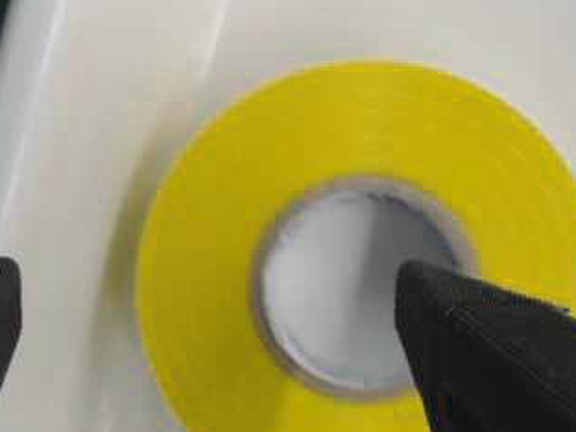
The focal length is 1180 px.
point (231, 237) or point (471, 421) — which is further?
point (231, 237)

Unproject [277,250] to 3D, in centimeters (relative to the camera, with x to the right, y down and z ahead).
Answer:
(-0.2, 0.5, 18.8)

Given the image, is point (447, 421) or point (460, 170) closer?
point (447, 421)

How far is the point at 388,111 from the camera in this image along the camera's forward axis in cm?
18.8

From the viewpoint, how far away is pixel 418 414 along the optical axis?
18.8cm

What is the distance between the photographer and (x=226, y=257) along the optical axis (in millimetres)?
188

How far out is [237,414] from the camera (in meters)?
0.188

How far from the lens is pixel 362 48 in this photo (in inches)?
8.08

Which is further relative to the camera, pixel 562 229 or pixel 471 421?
pixel 562 229

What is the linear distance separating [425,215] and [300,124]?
24mm

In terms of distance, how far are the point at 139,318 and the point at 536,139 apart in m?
0.068

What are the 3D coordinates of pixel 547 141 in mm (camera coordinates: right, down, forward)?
(40, -12, 188)

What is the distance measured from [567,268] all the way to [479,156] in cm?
2.2

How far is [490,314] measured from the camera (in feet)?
0.447

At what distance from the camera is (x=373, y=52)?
0.205m

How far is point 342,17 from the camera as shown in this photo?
205 mm

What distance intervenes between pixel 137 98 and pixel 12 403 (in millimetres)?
54

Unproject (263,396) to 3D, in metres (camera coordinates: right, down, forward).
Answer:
(-0.004, 0.029, 0.188)

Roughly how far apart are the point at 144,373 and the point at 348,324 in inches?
1.56

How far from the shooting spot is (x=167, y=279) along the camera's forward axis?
18.8 cm

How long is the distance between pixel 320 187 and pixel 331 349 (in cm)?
2.6
